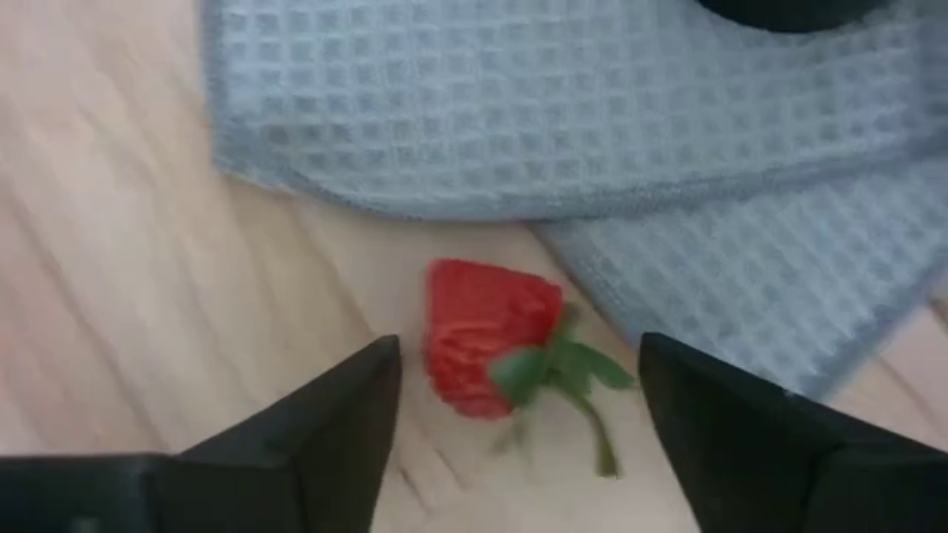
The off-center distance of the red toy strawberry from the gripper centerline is 0.006 m to the left.
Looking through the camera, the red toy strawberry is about 0.085 m away.
